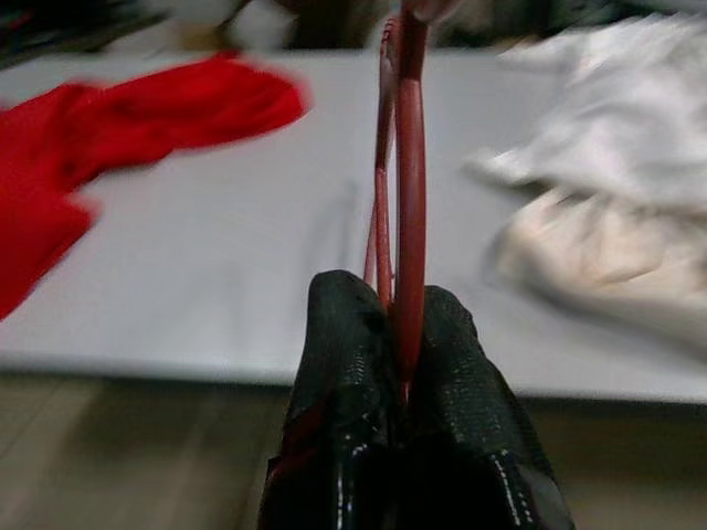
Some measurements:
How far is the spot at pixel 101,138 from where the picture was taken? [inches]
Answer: 15.2 in
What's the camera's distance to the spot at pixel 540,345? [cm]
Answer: 21.3 cm
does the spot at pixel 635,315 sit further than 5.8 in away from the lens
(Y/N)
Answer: Y
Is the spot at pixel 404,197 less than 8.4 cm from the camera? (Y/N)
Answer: Y
